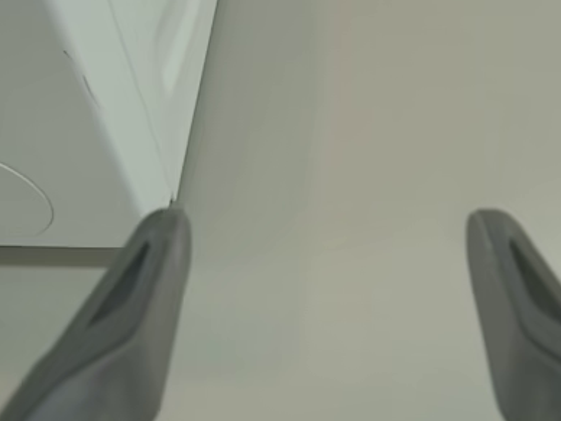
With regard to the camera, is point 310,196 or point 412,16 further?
point 412,16

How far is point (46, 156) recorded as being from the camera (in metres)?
0.403

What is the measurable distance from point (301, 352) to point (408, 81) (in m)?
0.267

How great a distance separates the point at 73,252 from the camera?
51.3cm

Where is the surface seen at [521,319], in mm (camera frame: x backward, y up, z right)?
(-97, -15, 34)

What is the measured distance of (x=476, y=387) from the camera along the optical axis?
44.1cm

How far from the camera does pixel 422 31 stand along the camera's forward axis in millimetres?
641

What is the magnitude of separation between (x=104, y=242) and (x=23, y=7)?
19.2 centimetres

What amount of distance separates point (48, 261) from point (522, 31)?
453mm

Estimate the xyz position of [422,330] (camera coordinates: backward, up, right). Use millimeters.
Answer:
(-466, -80, 95)

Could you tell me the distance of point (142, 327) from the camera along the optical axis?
3.58 inches

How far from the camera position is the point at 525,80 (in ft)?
1.961

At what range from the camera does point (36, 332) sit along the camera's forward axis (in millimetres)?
479

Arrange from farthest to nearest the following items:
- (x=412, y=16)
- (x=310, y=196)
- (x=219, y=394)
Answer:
(x=412, y=16) → (x=310, y=196) → (x=219, y=394)

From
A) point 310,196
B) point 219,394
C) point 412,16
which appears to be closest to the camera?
point 219,394

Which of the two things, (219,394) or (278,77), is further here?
(278,77)

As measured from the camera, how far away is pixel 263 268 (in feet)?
1.648

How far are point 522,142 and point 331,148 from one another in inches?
6.00

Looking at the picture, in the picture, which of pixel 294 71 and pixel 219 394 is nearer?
pixel 219 394

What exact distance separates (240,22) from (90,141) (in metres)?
0.317

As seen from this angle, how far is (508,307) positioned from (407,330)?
0.375m

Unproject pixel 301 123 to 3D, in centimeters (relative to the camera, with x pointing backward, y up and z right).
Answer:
(-58.3, 7.2, 1.7)

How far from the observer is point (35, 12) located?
0.319 m
